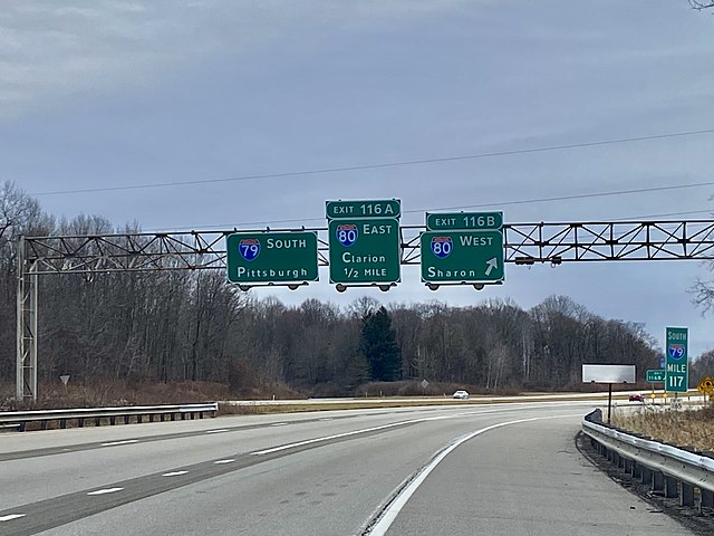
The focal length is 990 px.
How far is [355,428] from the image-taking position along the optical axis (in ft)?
137

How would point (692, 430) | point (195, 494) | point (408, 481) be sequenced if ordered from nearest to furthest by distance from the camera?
point (195, 494), point (408, 481), point (692, 430)

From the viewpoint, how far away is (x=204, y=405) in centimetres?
5592

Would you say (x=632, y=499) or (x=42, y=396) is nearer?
(x=632, y=499)

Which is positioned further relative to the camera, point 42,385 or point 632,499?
point 42,385

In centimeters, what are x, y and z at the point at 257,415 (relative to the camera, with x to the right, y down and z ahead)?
(-589, 872, 5847)

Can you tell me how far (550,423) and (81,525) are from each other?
140 ft

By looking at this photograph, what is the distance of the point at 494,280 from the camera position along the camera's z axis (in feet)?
124

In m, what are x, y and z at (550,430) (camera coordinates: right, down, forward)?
(8.63, 7.24, 43.84)

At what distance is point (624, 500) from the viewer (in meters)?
15.1

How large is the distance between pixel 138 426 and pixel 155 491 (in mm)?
26797

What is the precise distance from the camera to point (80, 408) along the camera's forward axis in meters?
42.3

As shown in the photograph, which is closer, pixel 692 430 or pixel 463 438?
pixel 692 430

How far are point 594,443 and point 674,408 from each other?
4.04m

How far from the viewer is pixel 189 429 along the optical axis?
38.5 m

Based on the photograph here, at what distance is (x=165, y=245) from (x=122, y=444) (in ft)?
47.7

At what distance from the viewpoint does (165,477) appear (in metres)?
17.7

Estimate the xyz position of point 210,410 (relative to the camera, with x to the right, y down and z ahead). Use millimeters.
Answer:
(-8321, 8073, 56320)

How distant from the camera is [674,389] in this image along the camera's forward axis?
29.8m

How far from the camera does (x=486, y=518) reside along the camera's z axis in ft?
41.5

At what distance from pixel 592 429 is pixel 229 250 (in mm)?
17762

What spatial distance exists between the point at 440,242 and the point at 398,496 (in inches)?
929

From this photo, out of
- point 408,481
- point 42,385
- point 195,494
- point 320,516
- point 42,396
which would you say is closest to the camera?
point 320,516
